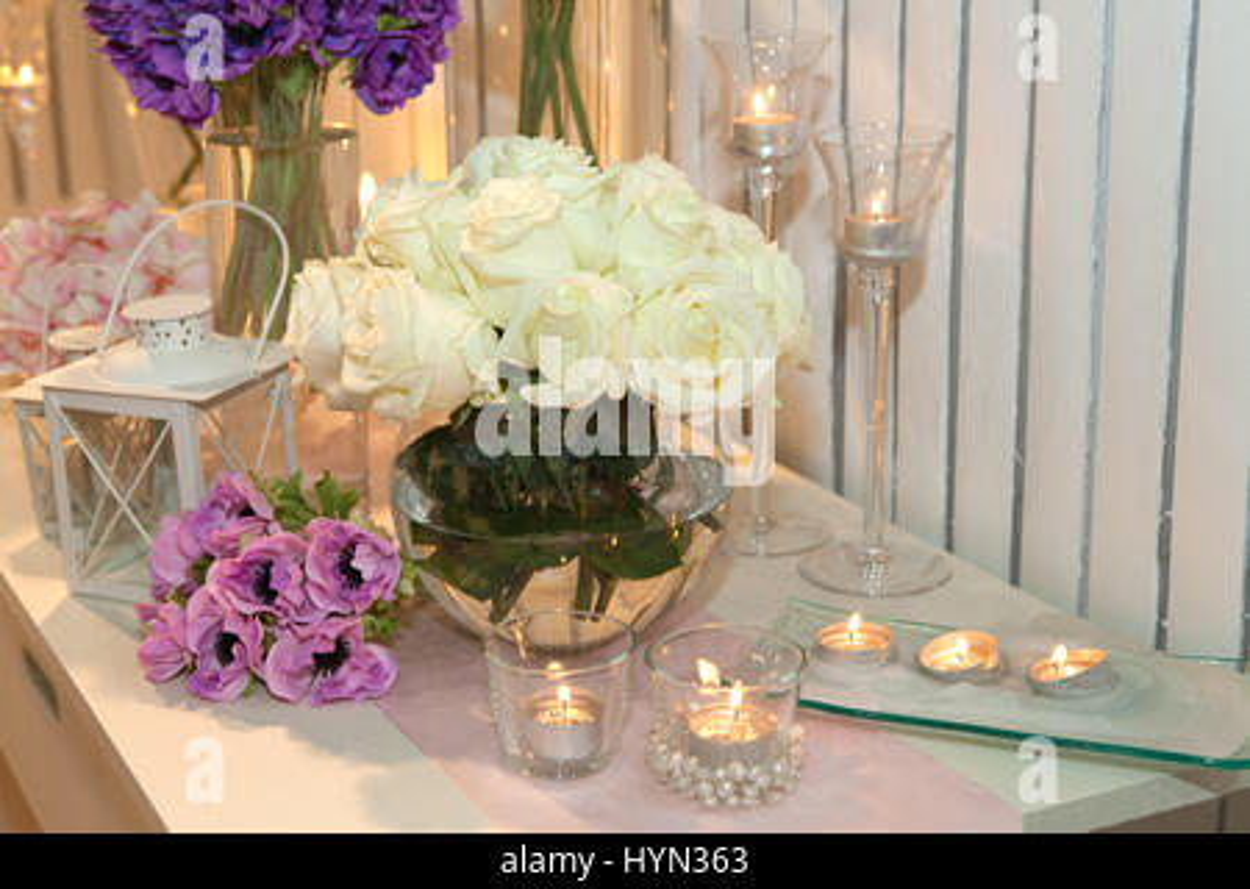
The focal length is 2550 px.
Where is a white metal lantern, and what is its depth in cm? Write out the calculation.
Location: (159, 426)
Endpoints: (70, 587), (276, 223)
Size in pixels = √((276 − 70)² + (587 − 223)²) = 418 px
Physical size ≈ 23.3 cm
Distance = focal length × physical size ÷ size in pixels = 2550 × 23.3 ÷ 418 = 142.1 cm
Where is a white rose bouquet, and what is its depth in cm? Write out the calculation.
Location: (548, 343)
Endpoints: (337, 404), (793, 265)
Size in pixels = √((793 − 337)² + (404 − 265)²) = 477 px
Physical size ≈ 23.3 cm
Distance = focal length × physical size ÷ size in pixels = 2550 × 23.3 ÷ 477 = 124.6 cm
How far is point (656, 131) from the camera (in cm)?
172.1
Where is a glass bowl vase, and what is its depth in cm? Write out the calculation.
Location: (559, 534)
Endpoints: (398, 532), (720, 534)
Size in pixels = √((720 − 398)² + (534 − 532)²) = 322 px
Physical size ≈ 16.3 cm
Distance = focal length × physical size ÷ size in pixels = 2550 × 16.3 ÷ 322 = 129.1 cm
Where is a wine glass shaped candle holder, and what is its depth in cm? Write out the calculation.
Location: (770, 165)
Endpoints: (765, 37), (770, 554)
Size in pixels = √((770 − 765)² + (554 − 37)²) = 517 px
Physical size ≈ 29.4 cm
Distance = focal length × physical size ÷ size in pixels = 2550 × 29.4 ÷ 517 = 145.0 cm
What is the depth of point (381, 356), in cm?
124.2
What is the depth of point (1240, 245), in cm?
126.3
